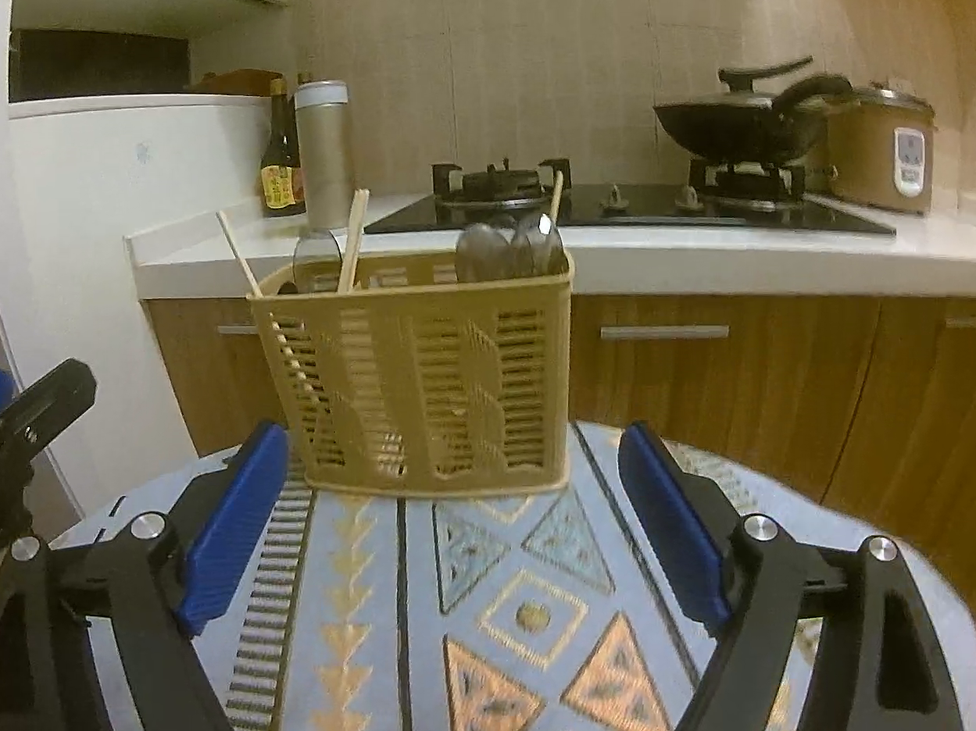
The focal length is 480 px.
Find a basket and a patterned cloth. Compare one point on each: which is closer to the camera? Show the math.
Basket: pixel (412, 384), depth ≈ 27.0 cm
Patterned cloth: pixel (452, 656), depth ≈ 19.0 cm
Depths: 19.0 < 27.0
Closer: patterned cloth
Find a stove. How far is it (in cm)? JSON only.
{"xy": [730, 197], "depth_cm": 64.5}
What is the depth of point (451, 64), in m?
0.974
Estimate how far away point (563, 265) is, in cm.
26.9
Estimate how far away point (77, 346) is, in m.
0.489
